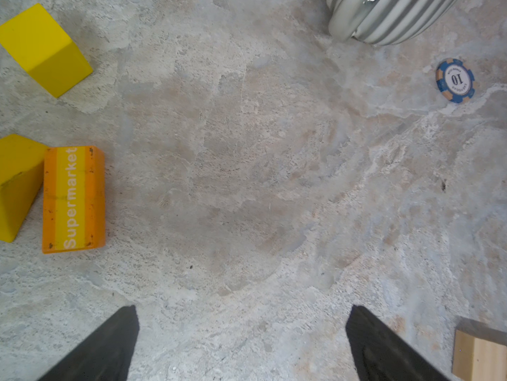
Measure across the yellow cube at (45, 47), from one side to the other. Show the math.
Physical span ≈ 3.0 cm
Edge pixels: (23, 68), (64, 31)
Span in pixels = √((64 - 23)² + (68 - 31)²) = 55 px
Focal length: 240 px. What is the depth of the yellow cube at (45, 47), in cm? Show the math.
Distance from the camera = focal length · physical span / span in pixels = 240 · 3.0 / 55 = 13.1 cm
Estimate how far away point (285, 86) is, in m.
0.19
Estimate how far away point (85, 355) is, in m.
0.07
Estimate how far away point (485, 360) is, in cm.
17.5
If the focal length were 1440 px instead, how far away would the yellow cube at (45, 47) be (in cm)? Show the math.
Distance from the camera = focal length · physical span / span in pixels = 1440 · 3.0 / 55 = 78.5 cm
